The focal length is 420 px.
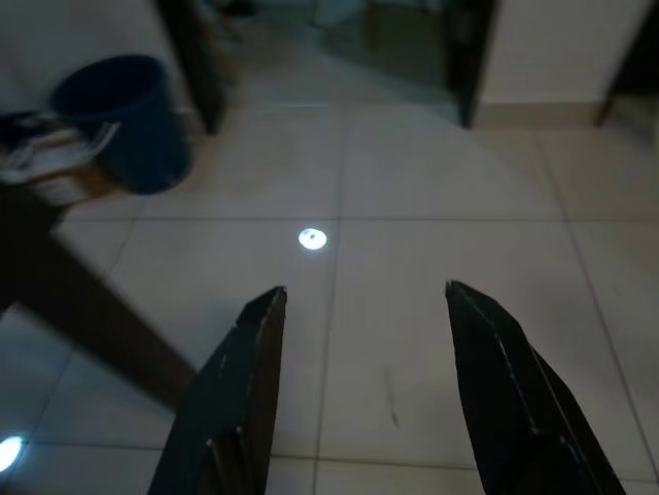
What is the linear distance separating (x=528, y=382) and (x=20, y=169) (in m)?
1.35

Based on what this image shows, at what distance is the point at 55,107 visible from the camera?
3.124 ft

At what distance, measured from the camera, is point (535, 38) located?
3.217 feet

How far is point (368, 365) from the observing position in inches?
32.32

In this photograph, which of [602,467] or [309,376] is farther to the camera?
[309,376]

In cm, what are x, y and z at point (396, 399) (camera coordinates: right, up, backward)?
(11.8, -28.5, -78.2)

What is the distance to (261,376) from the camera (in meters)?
0.08

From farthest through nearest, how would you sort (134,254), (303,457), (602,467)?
(134,254) > (303,457) > (602,467)

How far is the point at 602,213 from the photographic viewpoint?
96.5cm

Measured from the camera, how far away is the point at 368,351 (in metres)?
0.83

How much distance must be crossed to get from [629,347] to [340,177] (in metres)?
0.73

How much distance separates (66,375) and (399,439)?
68.5 cm

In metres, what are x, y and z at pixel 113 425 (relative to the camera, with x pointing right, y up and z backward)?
(-0.425, -0.347, -0.813)

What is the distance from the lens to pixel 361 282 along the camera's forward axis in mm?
922

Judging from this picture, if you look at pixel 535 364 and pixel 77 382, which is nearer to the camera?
pixel 535 364

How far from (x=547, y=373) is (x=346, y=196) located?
3.310 ft

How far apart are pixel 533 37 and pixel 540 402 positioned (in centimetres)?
113.0

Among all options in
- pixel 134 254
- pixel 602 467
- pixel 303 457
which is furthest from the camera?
pixel 134 254

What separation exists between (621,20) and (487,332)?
1169 mm

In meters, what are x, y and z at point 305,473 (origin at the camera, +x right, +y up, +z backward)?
(-0.049, -0.398, -0.734)

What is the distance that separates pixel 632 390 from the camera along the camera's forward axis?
29.83 inches

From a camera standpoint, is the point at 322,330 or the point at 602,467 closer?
the point at 602,467

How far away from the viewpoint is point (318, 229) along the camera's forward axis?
1.02 metres
